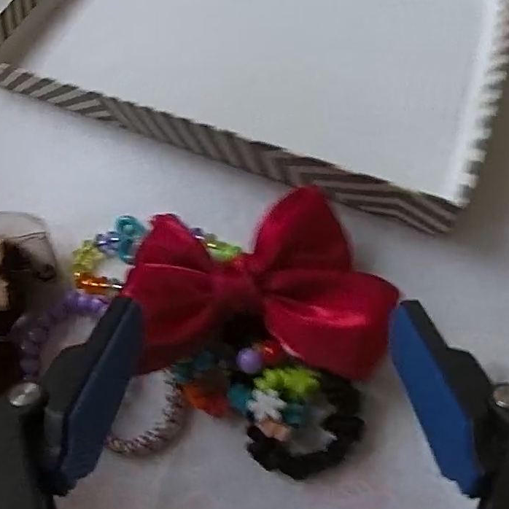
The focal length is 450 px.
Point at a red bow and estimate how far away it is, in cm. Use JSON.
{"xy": [328, 311], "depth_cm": 15.9}
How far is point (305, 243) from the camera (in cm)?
17.3
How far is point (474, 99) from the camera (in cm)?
21.3
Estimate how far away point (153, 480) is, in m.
0.159
